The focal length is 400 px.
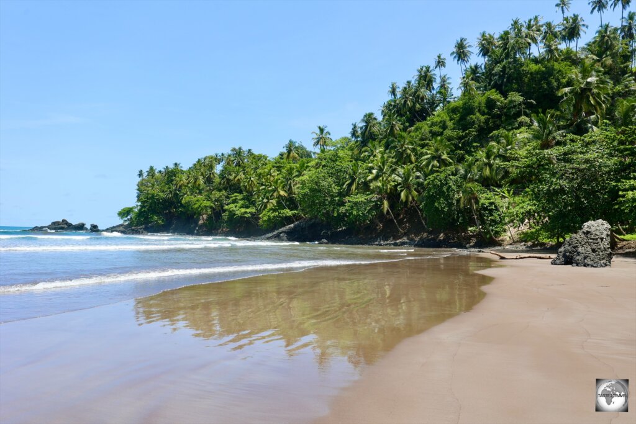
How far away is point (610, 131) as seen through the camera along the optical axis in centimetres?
2338

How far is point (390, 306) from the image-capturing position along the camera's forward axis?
290 inches

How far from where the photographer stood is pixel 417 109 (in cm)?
6662

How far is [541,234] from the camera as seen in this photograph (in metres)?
27.9

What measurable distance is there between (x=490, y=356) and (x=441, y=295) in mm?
4533

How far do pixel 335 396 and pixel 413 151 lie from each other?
163ft

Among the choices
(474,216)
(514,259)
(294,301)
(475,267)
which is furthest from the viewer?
(474,216)

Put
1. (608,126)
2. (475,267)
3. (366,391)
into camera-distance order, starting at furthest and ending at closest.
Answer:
(608,126), (475,267), (366,391)

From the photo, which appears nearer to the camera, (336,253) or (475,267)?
(475,267)

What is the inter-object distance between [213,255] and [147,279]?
10.8 meters

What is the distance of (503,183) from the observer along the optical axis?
36375 mm

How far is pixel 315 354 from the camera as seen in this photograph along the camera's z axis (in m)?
4.54

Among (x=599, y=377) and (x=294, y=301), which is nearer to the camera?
(x=599, y=377)

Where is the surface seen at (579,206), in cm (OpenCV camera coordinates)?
(1483, -32, 2266)

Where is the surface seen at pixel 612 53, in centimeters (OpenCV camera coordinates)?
(3711, -1998, 5047)

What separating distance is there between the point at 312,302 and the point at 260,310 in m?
1.22

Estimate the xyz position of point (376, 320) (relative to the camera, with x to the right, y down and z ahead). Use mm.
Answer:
(903, 1691, 6223)

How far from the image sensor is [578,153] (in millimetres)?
23359

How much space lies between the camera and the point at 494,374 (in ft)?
12.1

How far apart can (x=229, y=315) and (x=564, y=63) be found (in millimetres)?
57556

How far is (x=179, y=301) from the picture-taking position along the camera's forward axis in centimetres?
821

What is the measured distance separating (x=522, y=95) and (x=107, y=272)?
53900mm

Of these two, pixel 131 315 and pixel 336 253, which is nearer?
pixel 131 315
